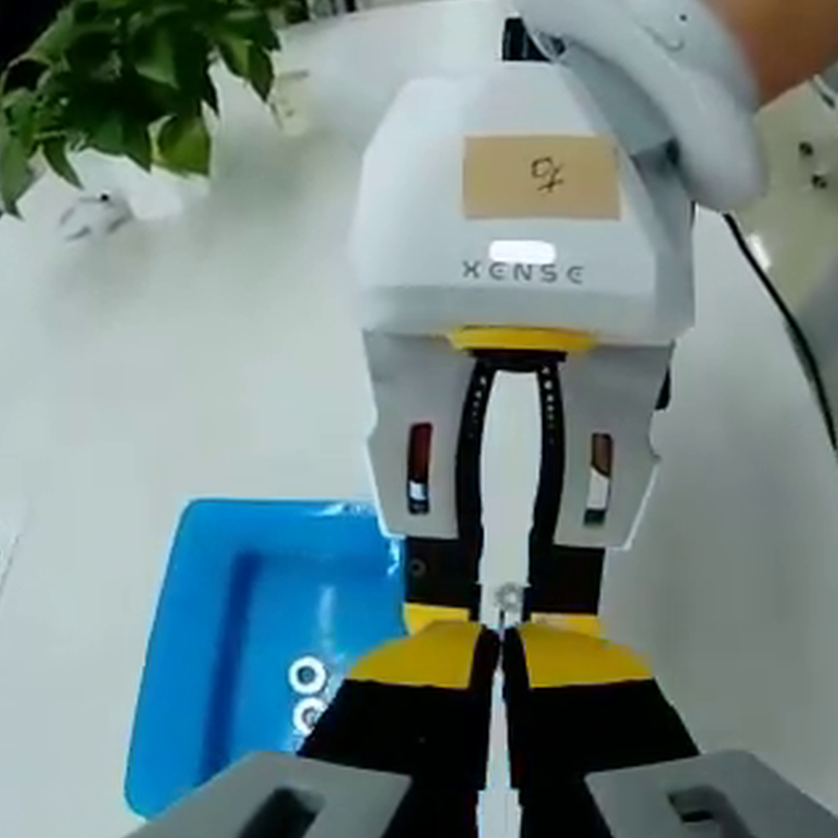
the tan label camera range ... 8.7 cm
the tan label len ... 2.5 cm
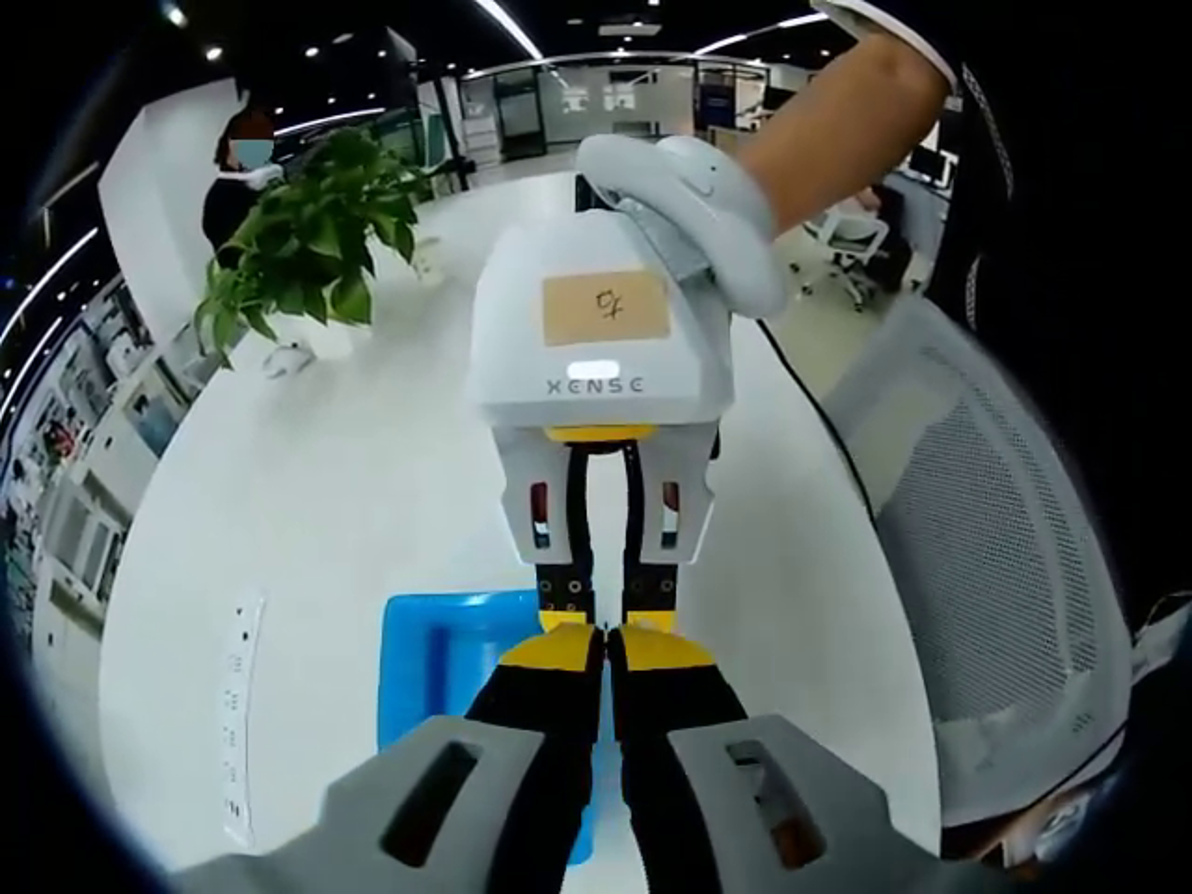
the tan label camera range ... 7.7 cm
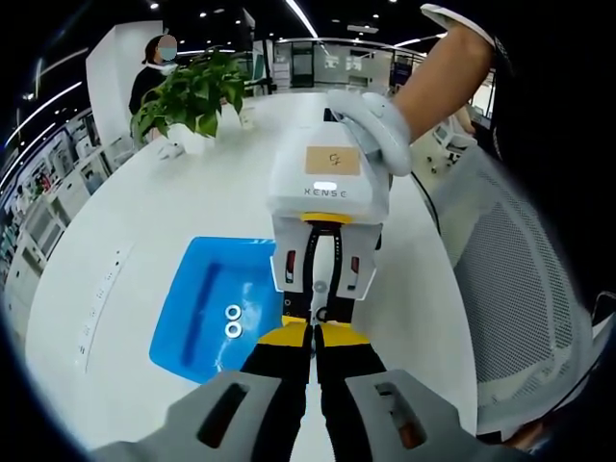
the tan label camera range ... 9.2 cm
